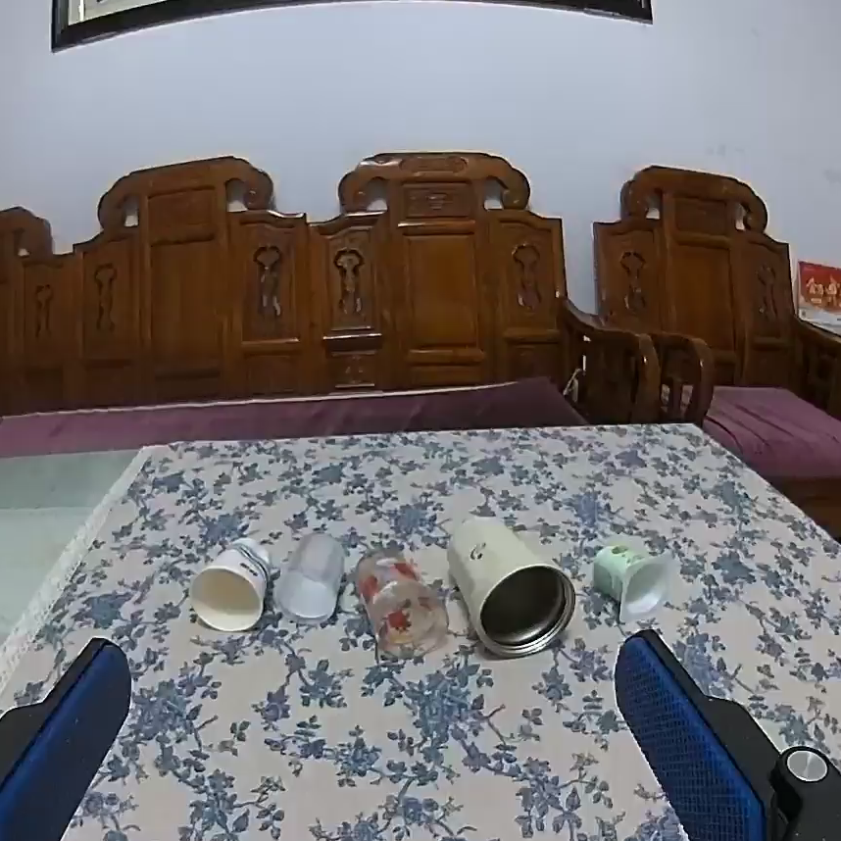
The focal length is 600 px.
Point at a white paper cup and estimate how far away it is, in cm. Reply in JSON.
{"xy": [233, 584], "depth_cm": 54.4}
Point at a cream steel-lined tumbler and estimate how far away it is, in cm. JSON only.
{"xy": [513, 596], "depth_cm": 51.3}
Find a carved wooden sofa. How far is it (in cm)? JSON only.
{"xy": [277, 315], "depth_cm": 159.3}
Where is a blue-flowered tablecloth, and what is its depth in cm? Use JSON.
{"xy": [395, 785], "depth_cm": 38.7}
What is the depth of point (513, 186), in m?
1.502
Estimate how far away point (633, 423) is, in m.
1.112
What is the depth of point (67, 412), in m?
1.573
